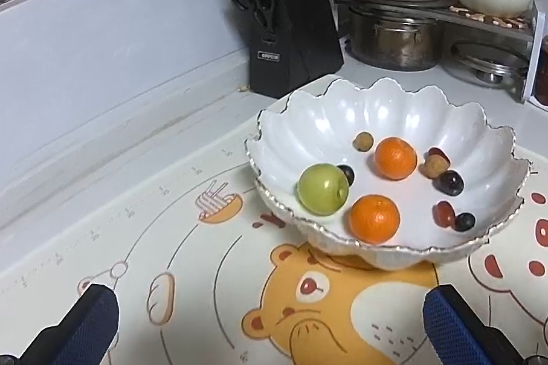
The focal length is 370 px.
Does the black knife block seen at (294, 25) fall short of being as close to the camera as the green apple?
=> Yes
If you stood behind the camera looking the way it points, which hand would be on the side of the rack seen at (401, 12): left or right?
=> Right
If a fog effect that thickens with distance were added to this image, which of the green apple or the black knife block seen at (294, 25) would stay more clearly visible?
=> The green apple
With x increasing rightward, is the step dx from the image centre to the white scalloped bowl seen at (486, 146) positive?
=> Yes
